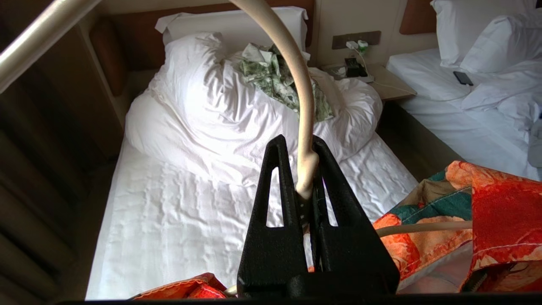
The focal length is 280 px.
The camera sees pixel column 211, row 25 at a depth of 1327 mm.
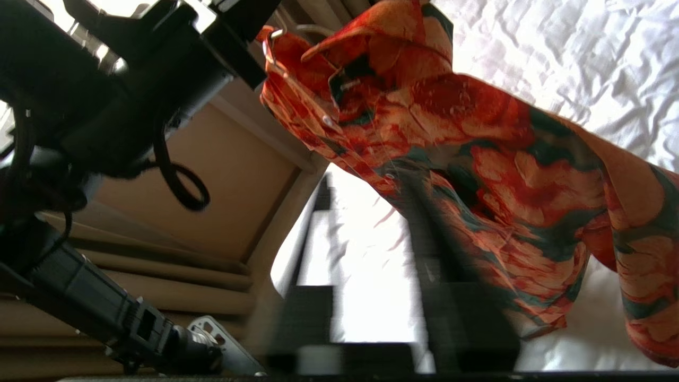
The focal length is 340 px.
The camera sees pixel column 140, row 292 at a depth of 1295 mm.
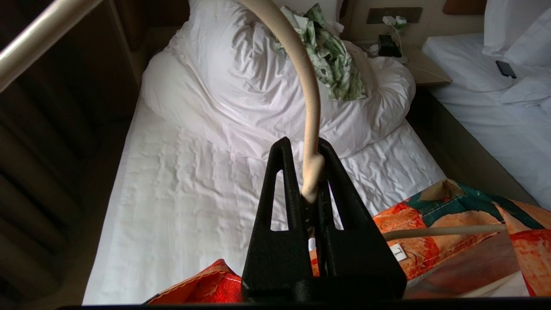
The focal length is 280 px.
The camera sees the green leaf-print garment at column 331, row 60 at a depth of 951 mm.
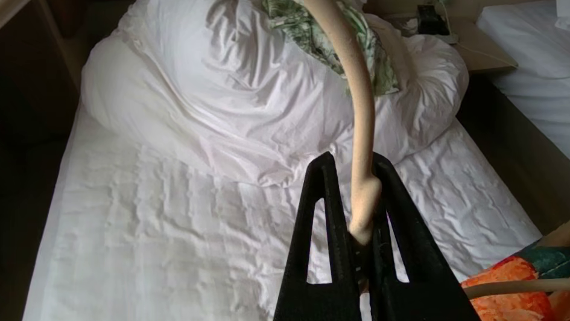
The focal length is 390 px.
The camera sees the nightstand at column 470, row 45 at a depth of 1813 mm.
